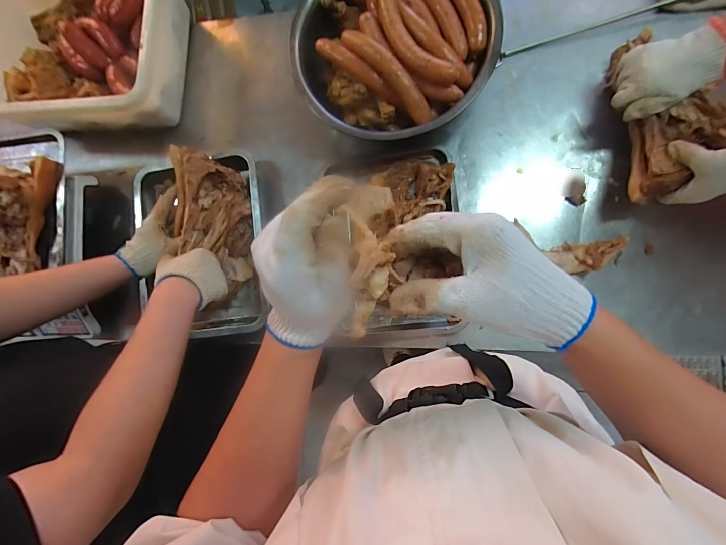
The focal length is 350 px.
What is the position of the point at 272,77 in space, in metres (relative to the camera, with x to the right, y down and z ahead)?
(-0.196, -0.420, 0.747)

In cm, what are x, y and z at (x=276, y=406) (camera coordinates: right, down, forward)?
(-7.7, 11.9, 30.7)

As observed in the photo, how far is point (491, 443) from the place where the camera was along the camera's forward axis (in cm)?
24.5

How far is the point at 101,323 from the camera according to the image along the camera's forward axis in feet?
2.369

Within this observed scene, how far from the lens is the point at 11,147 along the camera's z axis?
66.7 cm

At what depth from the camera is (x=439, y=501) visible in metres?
0.224

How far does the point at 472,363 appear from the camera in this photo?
1.398ft

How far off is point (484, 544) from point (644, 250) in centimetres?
60.0

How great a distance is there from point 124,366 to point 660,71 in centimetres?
82.2

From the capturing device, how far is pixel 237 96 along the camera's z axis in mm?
754

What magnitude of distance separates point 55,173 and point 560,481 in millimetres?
855

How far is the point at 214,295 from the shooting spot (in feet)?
1.847

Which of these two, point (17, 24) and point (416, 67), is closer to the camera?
point (416, 67)

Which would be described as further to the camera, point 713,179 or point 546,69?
point 546,69

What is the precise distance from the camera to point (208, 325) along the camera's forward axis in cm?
70.4

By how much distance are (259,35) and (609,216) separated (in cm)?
78.3

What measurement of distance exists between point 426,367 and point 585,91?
1.870 feet

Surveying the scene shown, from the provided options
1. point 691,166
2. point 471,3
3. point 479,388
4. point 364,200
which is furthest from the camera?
point 471,3

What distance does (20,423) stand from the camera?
40.5 cm

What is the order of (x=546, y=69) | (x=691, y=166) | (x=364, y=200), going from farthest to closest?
(x=546, y=69) → (x=691, y=166) → (x=364, y=200)

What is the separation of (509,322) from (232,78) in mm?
789

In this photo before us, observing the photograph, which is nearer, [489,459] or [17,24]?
[489,459]

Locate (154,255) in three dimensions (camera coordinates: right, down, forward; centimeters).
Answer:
(-36.6, -3.0, 60.5)
